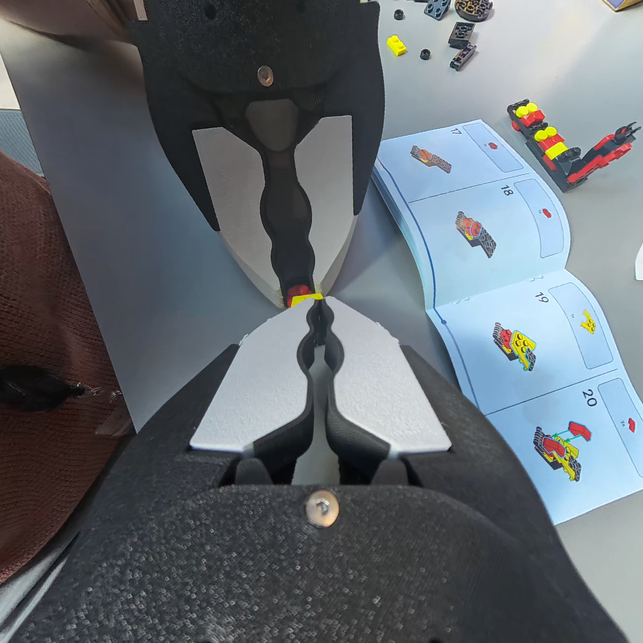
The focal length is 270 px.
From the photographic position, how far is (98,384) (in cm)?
19.6

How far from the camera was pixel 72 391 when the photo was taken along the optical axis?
0.171 meters

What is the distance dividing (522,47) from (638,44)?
0.105m

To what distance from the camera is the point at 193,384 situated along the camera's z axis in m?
0.079

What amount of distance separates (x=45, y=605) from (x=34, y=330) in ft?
0.555

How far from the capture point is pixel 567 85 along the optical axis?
22.1cm

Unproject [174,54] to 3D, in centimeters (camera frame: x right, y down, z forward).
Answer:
(-5.3, -9.5, 9.6)

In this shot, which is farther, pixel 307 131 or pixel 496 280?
pixel 496 280

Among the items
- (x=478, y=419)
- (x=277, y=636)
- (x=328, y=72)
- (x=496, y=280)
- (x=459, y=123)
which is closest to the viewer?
(x=277, y=636)

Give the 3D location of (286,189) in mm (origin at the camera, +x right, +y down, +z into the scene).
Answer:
(-25, -93, 190)

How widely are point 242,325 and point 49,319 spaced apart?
0.378ft

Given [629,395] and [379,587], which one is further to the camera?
[629,395]

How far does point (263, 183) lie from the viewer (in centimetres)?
12.3

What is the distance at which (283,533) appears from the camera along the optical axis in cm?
4.6

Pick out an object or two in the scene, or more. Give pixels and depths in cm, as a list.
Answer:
- open blue instruction booklet (504,313): 17.0 cm
- red brick (297,290): 16.4 cm

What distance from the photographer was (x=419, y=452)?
0.063 m

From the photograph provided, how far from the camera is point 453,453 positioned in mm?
63

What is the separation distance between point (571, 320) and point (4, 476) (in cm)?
34.9
